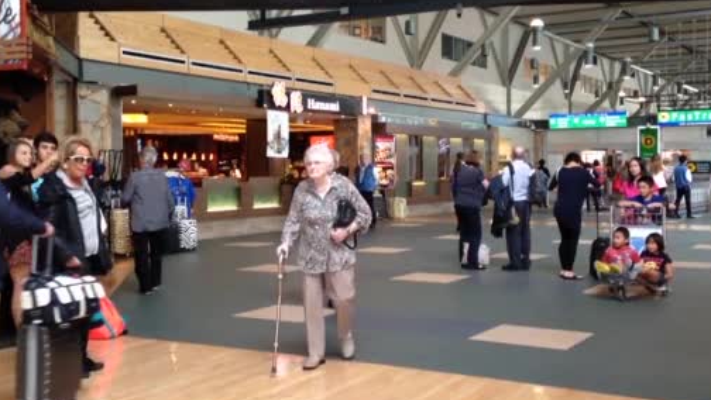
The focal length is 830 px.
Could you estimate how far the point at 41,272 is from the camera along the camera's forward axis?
464cm

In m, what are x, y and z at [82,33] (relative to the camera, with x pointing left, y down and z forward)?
(4.51, -2.76, 13.58)

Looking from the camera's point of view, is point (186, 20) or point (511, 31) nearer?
point (186, 20)

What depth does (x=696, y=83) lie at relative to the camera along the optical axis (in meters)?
49.6

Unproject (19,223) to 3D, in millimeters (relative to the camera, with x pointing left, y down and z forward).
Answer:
(1736, 120, 4253)

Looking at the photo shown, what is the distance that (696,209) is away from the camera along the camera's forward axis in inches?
901

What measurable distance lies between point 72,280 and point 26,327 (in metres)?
0.35

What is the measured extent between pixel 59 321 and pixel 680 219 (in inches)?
735

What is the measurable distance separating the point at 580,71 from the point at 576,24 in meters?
8.41

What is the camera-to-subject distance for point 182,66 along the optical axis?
15452 millimetres

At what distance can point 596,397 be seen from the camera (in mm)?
4756

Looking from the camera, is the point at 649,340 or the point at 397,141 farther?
the point at 397,141

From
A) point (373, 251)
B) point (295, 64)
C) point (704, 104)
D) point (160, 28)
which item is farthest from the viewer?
point (704, 104)

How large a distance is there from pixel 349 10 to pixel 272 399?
19.0 feet

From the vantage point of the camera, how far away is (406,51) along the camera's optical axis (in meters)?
26.9

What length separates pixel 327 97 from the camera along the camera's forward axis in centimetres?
1899

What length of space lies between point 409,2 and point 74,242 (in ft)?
16.9

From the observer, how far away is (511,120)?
29758mm

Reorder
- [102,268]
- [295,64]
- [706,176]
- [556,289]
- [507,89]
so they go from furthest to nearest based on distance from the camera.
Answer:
1. [507,89]
2. [706,176]
3. [295,64]
4. [556,289]
5. [102,268]

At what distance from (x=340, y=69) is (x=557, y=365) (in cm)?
1661

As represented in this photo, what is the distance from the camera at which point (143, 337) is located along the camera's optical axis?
6726 mm

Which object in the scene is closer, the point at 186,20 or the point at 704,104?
the point at 186,20

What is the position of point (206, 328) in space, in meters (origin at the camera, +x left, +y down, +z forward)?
(1.26, 1.10, 7.02)
